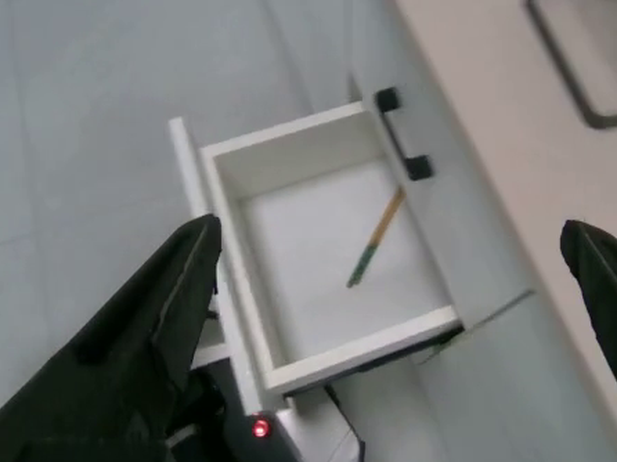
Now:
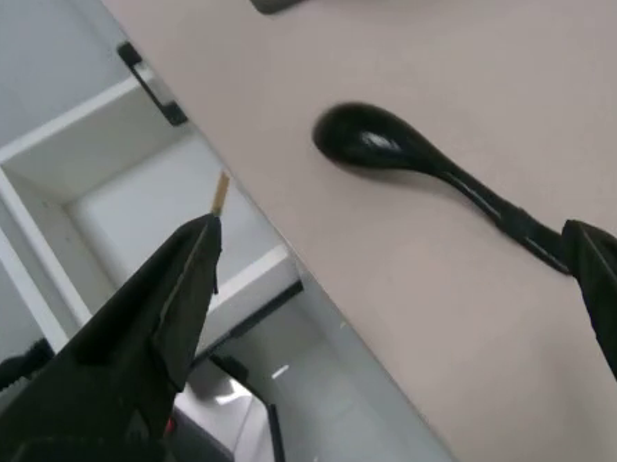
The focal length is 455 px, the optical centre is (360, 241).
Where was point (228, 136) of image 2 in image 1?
[539, 235]
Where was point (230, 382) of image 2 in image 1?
[332, 408]
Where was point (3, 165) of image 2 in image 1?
[216, 158]
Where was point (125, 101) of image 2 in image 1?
[334, 126]
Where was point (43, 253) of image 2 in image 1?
[231, 248]
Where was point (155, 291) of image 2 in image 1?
on the gripper
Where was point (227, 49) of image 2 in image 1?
[546, 145]
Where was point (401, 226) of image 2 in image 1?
out of view
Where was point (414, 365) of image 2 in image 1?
out of view
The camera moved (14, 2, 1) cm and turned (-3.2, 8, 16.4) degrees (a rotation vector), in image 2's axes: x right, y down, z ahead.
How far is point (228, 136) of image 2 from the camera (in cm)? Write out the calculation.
In image 1: (539, 235)
Lens distortion: small
Corrected for the turn = (539, 235) rotated by (3.2, -8, -16.4) degrees = (458, 171)
Shift in x = 458 - 228 = 230 px
Pixels from centre = 458 - 360 = 98 px
Depth = (focal length × move right - pixels from centre × move ahead) / shift = (455 × 14 - 98 × 1) / 230 = (6370 - 98) / 230 = 6272 / 230 = 27.3 cm
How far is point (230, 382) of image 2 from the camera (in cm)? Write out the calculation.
In image 1: (332, 408)
Lens distortion: small
Corrected for the turn = (332, 408) rotated by (3.2, -8, -16.4) degrees = (314, 392)
Shift in x = 314 - 230 = 84 px
Pixels from centre = 314 - 360 = -46 px
Depth = (focal length × move right - pixels from centre × move ahead) / shift = (455 × 14 - (-46) × 1) / 84 = (6370 - (-46)) / 84 = 6416 / 84 = 76.4 cm
